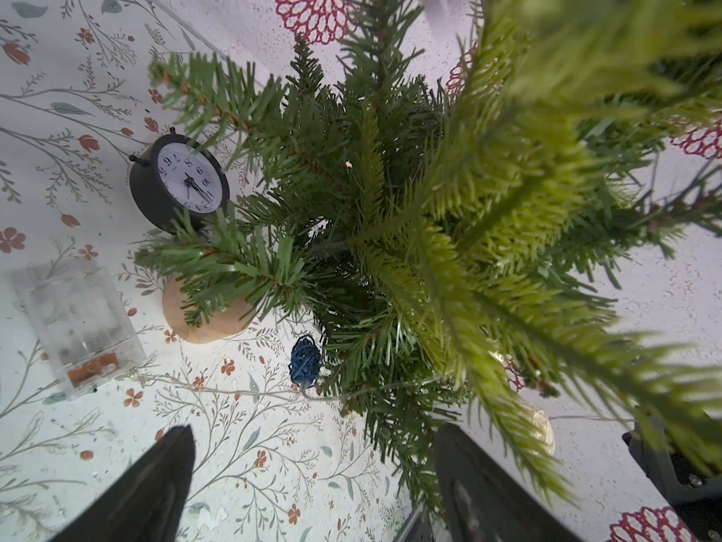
[INFO] L/R of the small black alarm clock w.r.t. gripper: left
[INFO] camera depth of the small black alarm clock: 0.28 meters
[INFO] fingers-to-small black alarm clock vertical offset, tool frame: up by 0.03 meters
